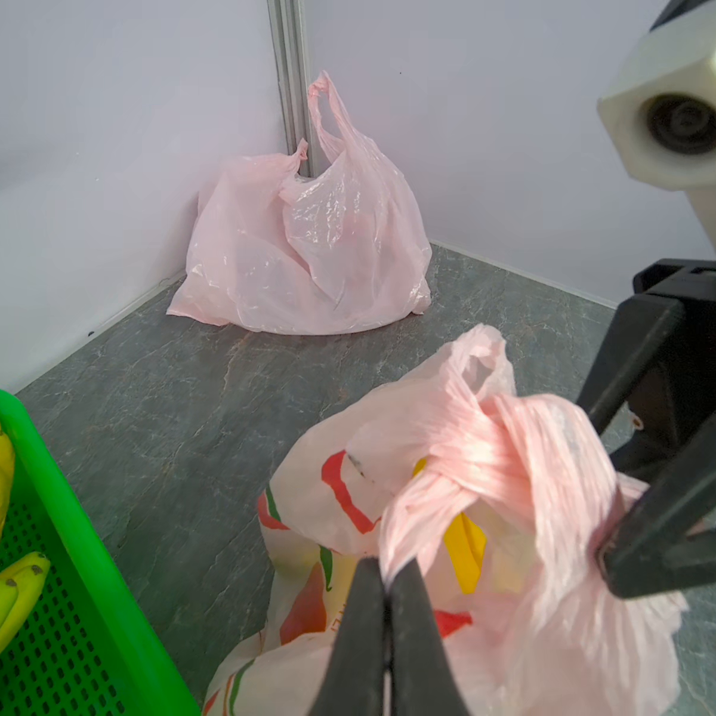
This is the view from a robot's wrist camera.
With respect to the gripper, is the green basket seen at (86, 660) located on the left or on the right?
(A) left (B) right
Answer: (A) left
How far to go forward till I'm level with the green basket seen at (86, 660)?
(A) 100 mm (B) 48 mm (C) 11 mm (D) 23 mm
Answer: (A) 100 mm
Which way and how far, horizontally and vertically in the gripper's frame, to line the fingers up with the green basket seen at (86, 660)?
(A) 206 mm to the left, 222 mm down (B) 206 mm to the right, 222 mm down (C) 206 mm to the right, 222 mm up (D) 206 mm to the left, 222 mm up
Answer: (A) 206 mm to the left, 222 mm down
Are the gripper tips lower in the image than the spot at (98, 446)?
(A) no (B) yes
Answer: (B) yes
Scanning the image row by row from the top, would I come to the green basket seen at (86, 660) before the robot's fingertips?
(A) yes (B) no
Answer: (B) no
